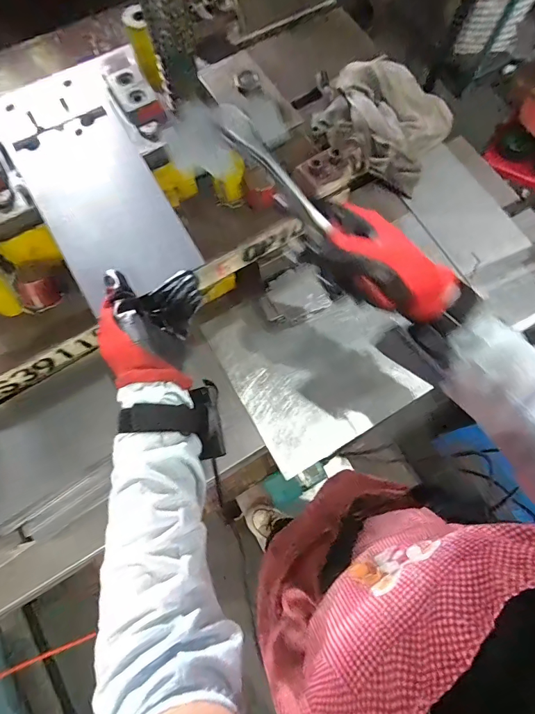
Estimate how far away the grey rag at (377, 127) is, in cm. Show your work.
Edge pixels: (319, 72), (429, 151)
Actual size ≈ 23.0 cm
Size in pixels = √((429 - 319)² + (151 - 72)²) = 135 px
Focal length ≈ 390 px
Depth = focal length × actual size / size in pixels = 390 × 23.0 / 135 = 66.4 cm
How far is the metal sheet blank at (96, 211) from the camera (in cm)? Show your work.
Edge pixels: (66, 125), (152, 290)
Actual size ≈ 19.5 cm
Size in pixels = √((152 - 66)² + (290 - 125)²) = 186 px
Depth = focal length × actual size / size in pixels = 390 × 19.5 / 186 = 40.9 cm
